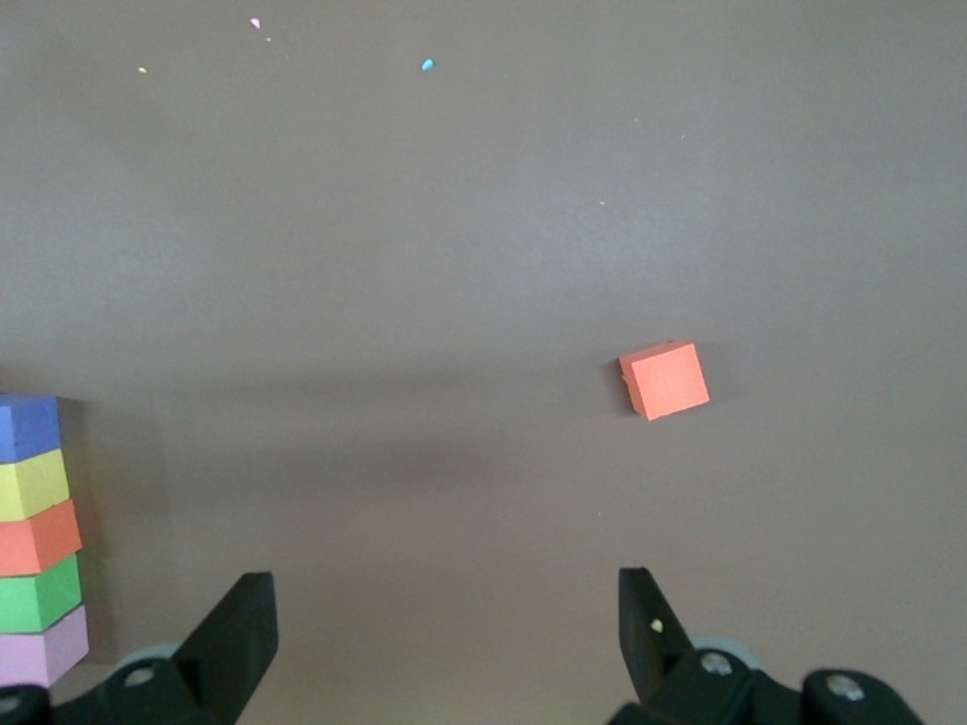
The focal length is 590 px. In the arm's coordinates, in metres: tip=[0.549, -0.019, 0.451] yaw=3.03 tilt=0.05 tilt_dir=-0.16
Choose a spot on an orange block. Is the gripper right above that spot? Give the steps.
Orange block: at (662, 376)
Spot straight below the gripper: (494, 371)
Error right in the picture ~ 0.161 m
Error up in the picture ~ 0.002 m
Picture right, in the arm's axes = (cos(yaw), sin(yaw)) = (cos(3.03), sin(3.03)) = (-0.994, 0.111)
Picture up, in the arm's axes = (-sin(yaw), cos(yaw)) = (-0.111, -0.994)
Move = error right * picture right + error up * picture up = 0.161 * (-0.994, 0.111) + 0.002 * (-0.111, -0.994) = (-0.160, 0.016) m
Target = tip + move = (0.549, -0.019) + (-0.160, 0.016) = (0.389, -0.003) m
Distance to move = sqrt((-0.160)**2 + 0.016**2) = 0.161 m
Lined up (within 0.02 m)? 0.161 >= 0.02, so no
